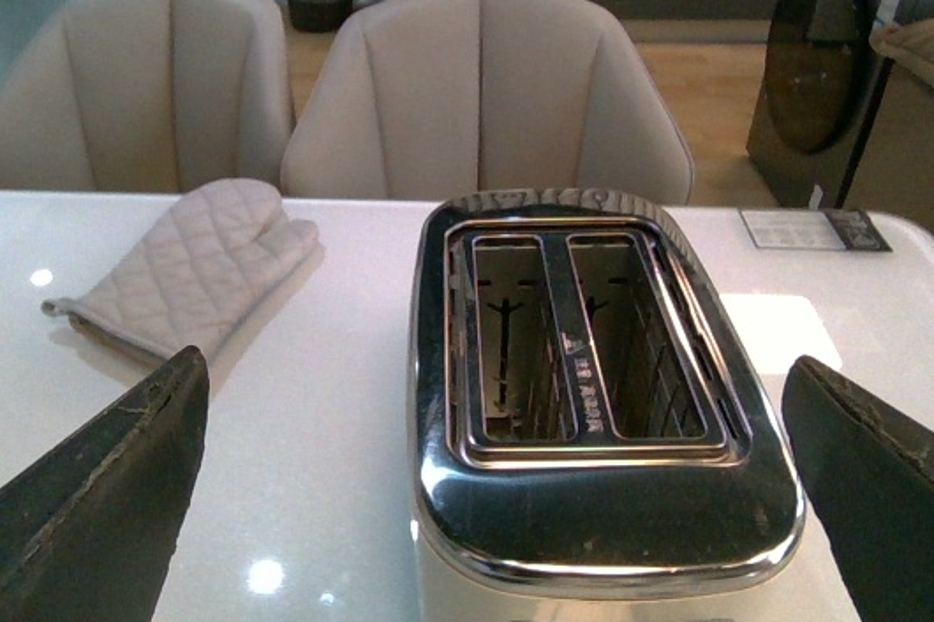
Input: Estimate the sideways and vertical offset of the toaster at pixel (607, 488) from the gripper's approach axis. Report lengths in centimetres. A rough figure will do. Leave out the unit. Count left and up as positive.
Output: [-6, -15]
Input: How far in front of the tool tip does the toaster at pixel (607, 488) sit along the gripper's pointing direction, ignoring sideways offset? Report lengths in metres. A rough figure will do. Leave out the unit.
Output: 0.10
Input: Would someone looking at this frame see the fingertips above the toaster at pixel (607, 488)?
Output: yes
